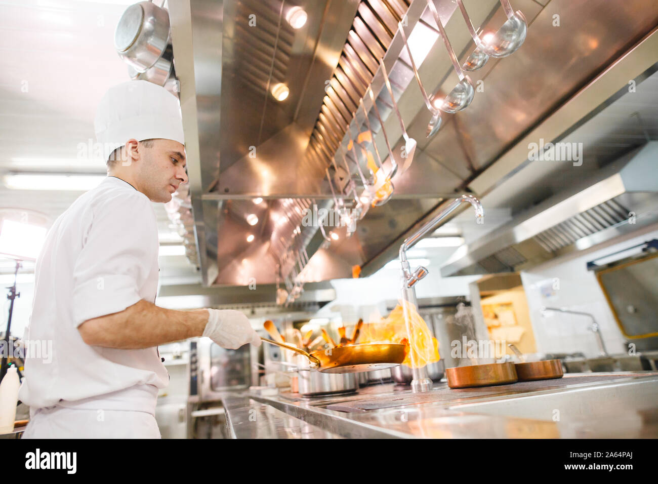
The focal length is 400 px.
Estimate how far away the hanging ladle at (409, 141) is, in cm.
136.0
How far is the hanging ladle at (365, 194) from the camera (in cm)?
178.1
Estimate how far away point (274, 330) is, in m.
1.676
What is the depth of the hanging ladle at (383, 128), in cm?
153.7
